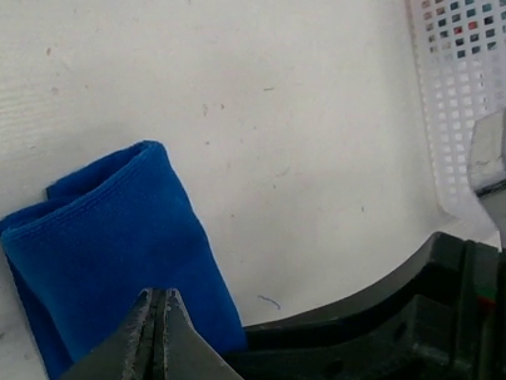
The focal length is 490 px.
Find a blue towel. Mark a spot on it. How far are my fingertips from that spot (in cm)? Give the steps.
Where the fingertips would meet: pixel (161, 295), depth ≈ 14.8 cm
Blue towel: pixel (114, 230), depth ≈ 19.6 cm
Ahead = object depth − fingertip depth = 19.6 − 14.8 = 4.8 cm
Right of the fingertips ≈ -2.1 cm
Down from the fingertips ≈ -1.8 cm
Total distance = √(ahead² + right² + down²) = √(4.8² + (-2.1)² + (-1.8)²) = 5.5 cm
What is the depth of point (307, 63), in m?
0.366
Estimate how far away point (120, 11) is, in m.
0.260
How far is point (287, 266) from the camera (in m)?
0.345
